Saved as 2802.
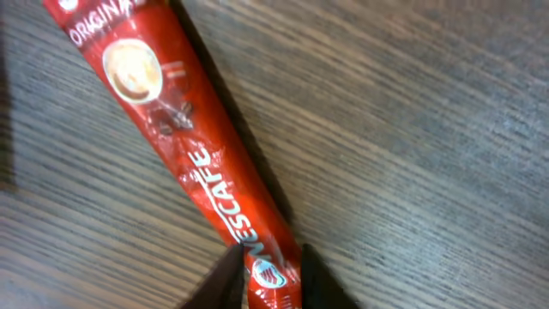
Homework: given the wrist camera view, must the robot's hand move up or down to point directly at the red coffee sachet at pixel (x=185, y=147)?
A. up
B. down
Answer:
A
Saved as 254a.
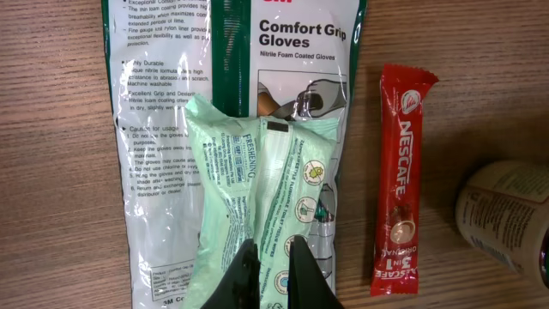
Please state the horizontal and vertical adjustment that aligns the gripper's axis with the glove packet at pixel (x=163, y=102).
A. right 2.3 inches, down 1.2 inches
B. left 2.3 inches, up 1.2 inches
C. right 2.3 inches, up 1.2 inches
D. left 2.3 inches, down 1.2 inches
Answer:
B
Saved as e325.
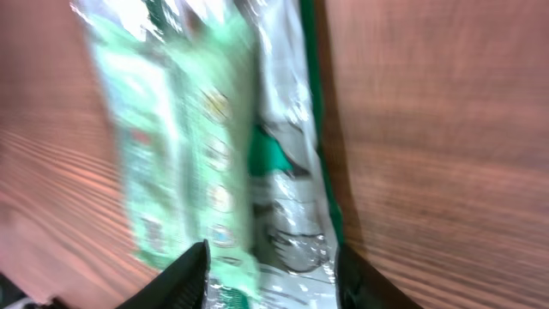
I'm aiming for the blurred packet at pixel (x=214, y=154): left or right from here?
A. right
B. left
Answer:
B
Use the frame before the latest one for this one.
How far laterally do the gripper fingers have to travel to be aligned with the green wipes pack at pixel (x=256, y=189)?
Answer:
Left 0.3 inches.
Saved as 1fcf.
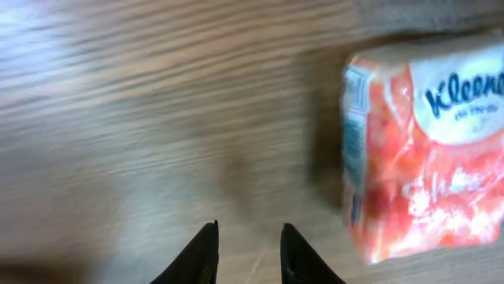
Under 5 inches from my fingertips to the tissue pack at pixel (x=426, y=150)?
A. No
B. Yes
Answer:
B
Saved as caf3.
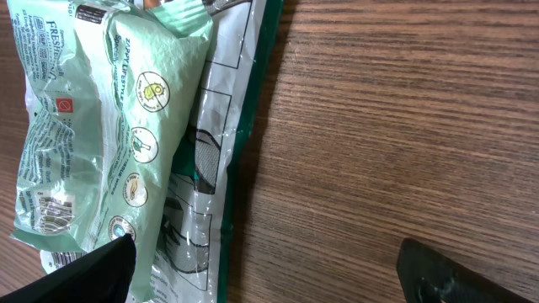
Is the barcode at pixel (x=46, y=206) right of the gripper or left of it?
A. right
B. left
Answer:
B
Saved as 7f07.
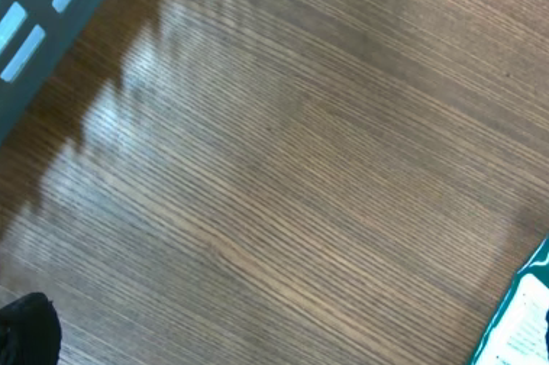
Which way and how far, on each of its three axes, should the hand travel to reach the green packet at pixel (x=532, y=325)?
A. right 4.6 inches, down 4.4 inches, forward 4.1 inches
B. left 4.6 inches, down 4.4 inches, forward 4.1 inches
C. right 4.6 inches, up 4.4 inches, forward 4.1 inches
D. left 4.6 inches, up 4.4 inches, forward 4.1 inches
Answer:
A
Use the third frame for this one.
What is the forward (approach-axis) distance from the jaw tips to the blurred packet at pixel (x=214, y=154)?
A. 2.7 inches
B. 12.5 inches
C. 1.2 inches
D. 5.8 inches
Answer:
C
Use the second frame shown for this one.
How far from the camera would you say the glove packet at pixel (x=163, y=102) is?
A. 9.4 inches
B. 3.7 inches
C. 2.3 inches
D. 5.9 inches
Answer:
D
